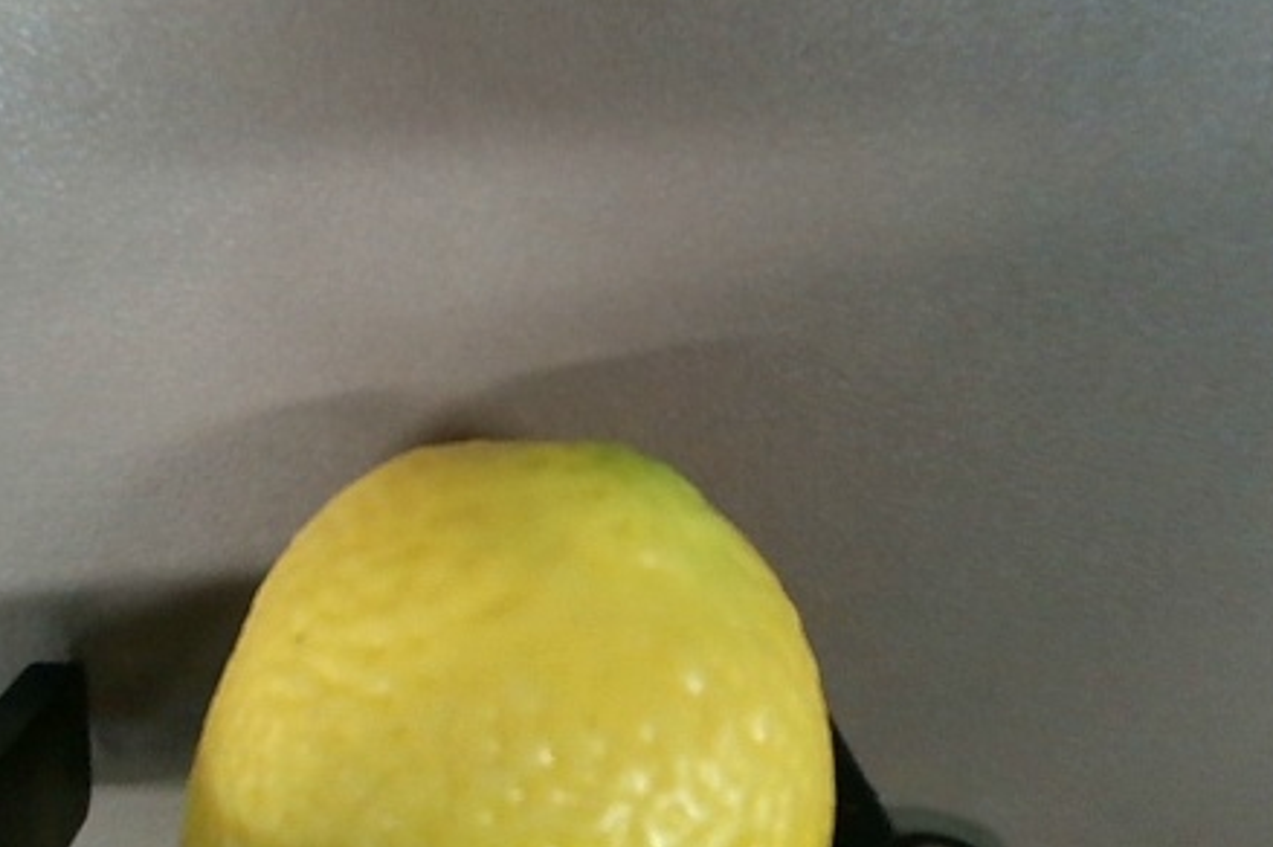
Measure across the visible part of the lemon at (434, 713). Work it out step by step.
Real size ≈ 5.8 cm
Endpoints: (207, 713), (824, 713)
Apparent size = 824 − 207 = 617 px
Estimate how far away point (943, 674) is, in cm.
14.7
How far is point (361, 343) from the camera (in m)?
0.13
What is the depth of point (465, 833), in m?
0.09
